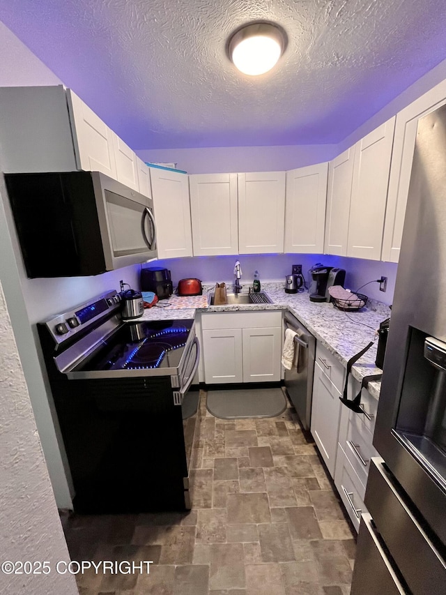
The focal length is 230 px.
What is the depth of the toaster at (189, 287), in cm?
259.0
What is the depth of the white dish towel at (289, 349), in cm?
189.3
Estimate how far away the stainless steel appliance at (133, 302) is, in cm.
185.9
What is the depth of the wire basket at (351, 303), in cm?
188.6
